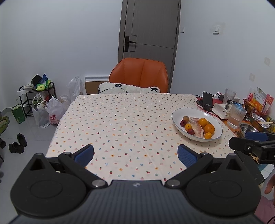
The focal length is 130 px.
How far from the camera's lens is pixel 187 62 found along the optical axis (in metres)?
1.527

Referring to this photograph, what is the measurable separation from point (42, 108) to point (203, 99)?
1.716 meters

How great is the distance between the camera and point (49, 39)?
1280mm

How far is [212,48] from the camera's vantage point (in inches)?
40.67

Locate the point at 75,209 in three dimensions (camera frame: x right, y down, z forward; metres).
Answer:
(-0.025, 0.039, 0.037)

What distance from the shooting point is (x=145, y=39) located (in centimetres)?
161.7

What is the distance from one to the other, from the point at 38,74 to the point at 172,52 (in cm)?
214.8

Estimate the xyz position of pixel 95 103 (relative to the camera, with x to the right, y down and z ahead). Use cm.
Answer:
(-18.8, -5.2, 57.2)

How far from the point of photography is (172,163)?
1.038 ft

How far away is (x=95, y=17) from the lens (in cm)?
130.9

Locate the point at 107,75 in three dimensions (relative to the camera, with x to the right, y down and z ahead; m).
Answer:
(-0.429, -0.583, 1.800)

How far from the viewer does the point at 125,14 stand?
1361mm

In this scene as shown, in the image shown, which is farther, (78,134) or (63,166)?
(78,134)

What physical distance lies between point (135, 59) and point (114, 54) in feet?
2.650

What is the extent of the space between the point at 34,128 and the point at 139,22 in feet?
6.997

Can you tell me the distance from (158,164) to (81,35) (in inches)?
72.29

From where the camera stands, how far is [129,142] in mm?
377

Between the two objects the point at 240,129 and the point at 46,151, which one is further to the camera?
the point at 46,151

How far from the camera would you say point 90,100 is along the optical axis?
0.600 meters

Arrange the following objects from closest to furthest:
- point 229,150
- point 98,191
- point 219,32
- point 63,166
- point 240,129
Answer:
point 98,191 < point 63,166 < point 229,150 < point 240,129 < point 219,32

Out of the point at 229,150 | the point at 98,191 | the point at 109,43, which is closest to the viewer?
the point at 98,191

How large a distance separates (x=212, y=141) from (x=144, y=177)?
29.0cm

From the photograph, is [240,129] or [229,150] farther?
[240,129]
